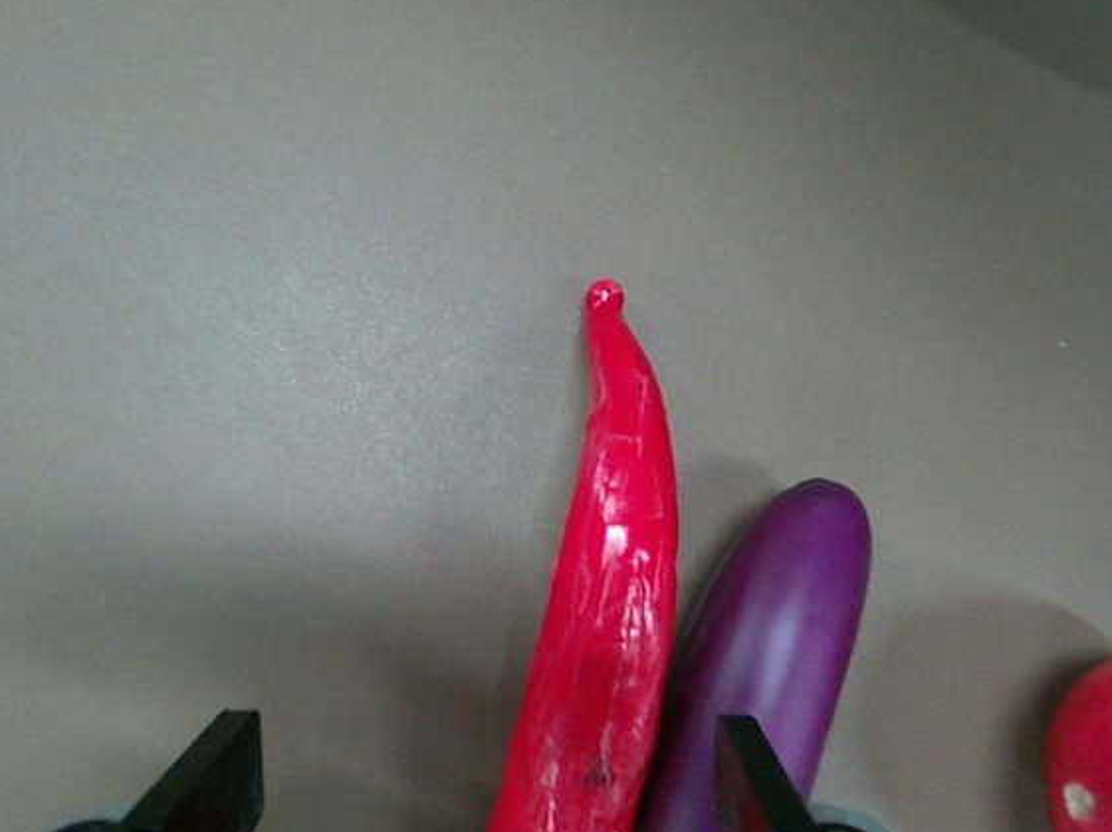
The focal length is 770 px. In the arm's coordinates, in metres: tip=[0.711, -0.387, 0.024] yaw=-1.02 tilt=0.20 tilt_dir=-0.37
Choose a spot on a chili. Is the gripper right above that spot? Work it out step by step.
Chili: pixel (603, 607)
Spot straight below the gripper: (479, 686)
Gap right in the image: about 0.025 m
Gap up in the image: about 0.025 m
Image right, in the arm's axes = (cos(yaw), sin(yaw)) = (cos(-1.02), sin(-1.02)) = (0.523, -0.852)
Image up, in the arm's axes = (-sin(yaw), cos(yaw)) = (0.852, 0.523)
Move = gap right * image right + gap up * image up = 0.025 * (0.523, -0.852) + 0.025 * (0.852, 0.523) = (0.034, -0.008) m
Goal = tip + move = (0.711, -0.387) + (0.034, -0.008) = (0.745, -0.395) m
Length of the move = sqrt(0.034^2 + (-0.008)^2) = 0.035 m
Lined up (within 0.02 m)? 0.035 >= 0.02, so no
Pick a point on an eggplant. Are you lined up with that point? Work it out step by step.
Eggplant: pixel (772, 648)
Spot straight below the gripper: (479, 686)
Gap right in the image: about 0.064 m
Gap up in the image: about 0.013 m
Image right, in the arm's axes = (cos(yaw), sin(yaw)) = (cos(-1.02), sin(-1.02)) = (0.523, -0.852)
Image up, in the arm's axes = (-sin(yaw), cos(yaw)) = (0.852, 0.523)
Move = gap right * image right + gap up * image up = 0.064 * (0.523, -0.852) + 0.013 * (0.852, 0.523) = (0.045, -0.048) m
Goal = tip + move = (0.711, -0.387) + (0.045, -0.048) = (0.756, -0.435) m
Length of the move = sqrt(0.045^2 + (-0.048)^2) = 0.066 m
Lined up (within 0.02 m)? 0.066 >= 0.02, so no
